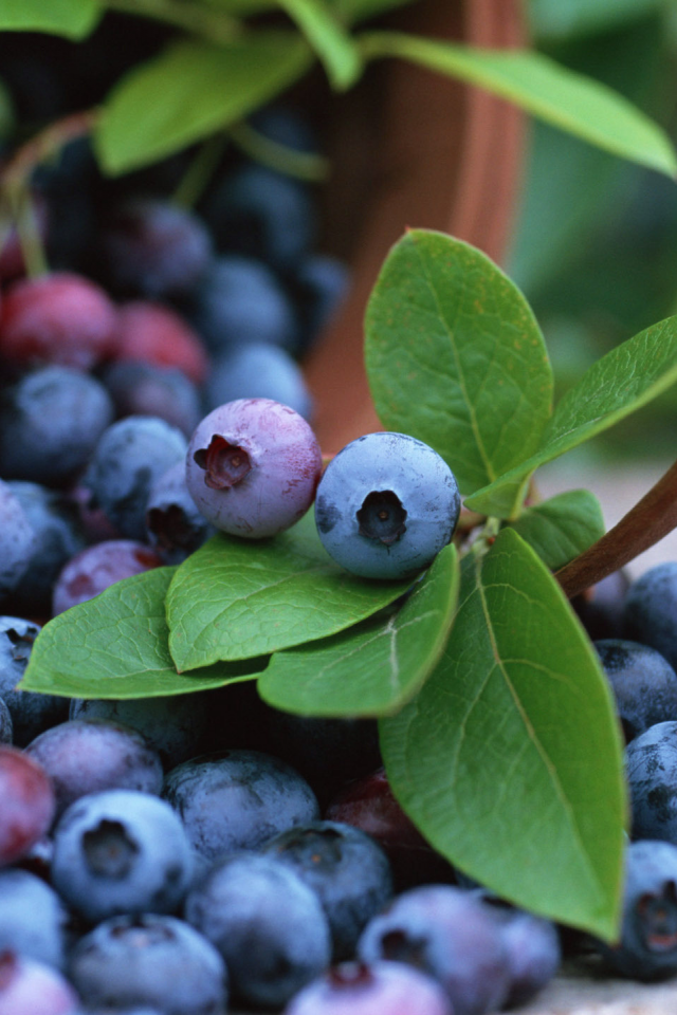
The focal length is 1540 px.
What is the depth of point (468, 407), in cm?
19.4
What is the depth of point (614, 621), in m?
0.208
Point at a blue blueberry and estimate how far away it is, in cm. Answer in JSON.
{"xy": [238, 800], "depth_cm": 16.6}
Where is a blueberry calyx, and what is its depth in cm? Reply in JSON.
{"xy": [109, 849], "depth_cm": 15.0}
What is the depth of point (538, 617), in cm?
16.0
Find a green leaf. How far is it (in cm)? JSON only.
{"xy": [516, 748], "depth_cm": 15.5}
